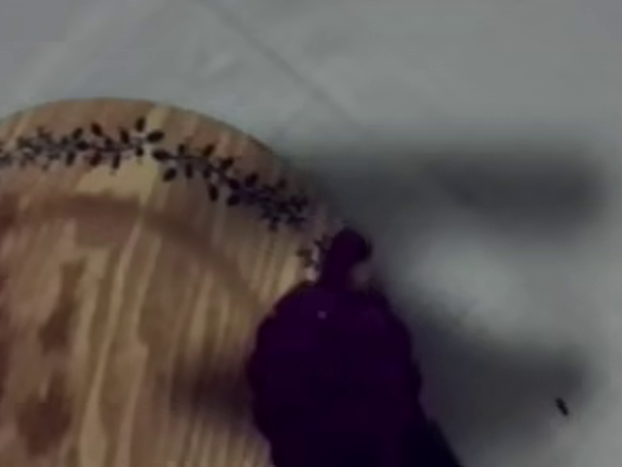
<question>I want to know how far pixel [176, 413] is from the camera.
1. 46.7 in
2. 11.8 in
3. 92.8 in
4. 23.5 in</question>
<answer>2</answer>
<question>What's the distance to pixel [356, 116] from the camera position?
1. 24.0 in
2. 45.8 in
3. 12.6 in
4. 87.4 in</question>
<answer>3</answer>
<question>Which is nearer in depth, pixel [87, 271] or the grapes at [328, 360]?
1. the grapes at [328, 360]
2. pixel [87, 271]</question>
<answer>1</answer>
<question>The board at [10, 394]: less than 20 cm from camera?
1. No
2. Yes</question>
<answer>1</answer>
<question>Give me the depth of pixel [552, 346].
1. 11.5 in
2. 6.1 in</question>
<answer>1</answer>
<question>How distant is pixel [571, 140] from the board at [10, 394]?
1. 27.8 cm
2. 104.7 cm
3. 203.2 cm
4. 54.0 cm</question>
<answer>1</answer>
